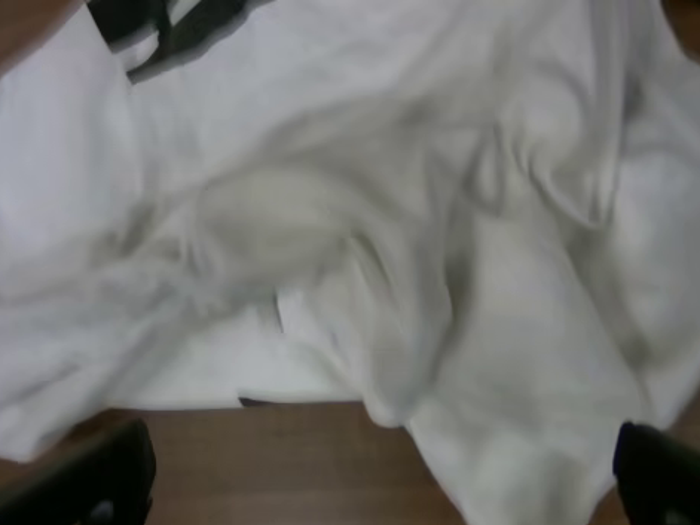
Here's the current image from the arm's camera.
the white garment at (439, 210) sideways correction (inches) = 0.6 right
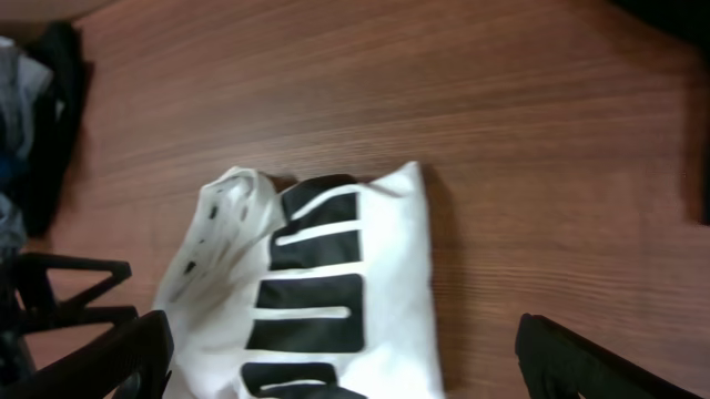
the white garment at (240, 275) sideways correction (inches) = 3.6 left
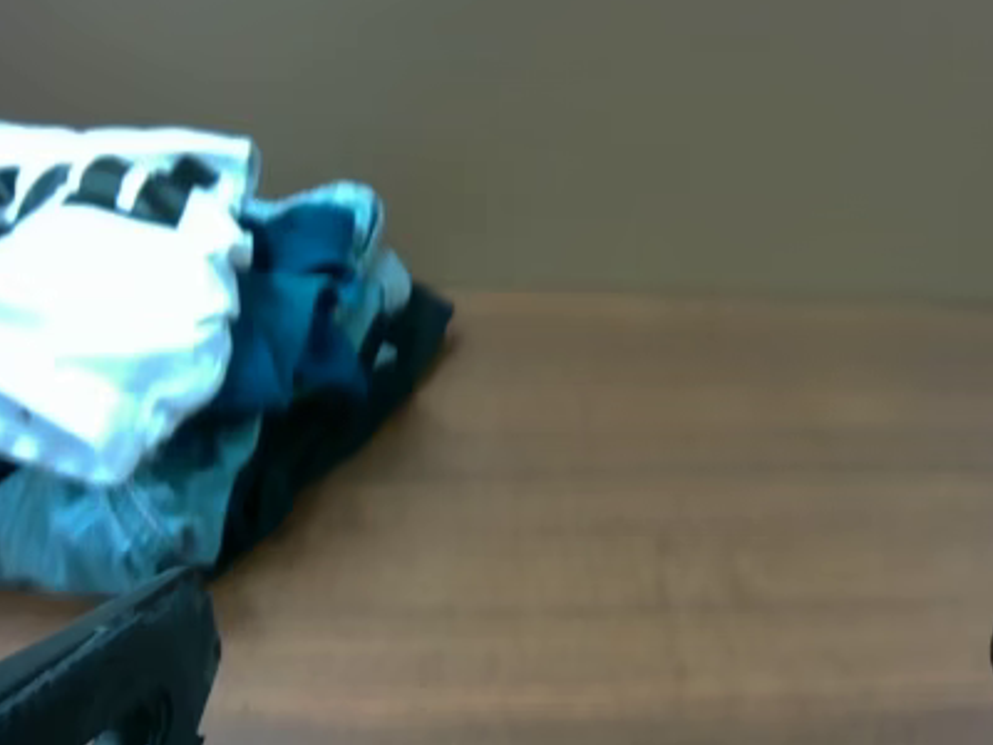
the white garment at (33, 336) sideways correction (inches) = 8.3 left
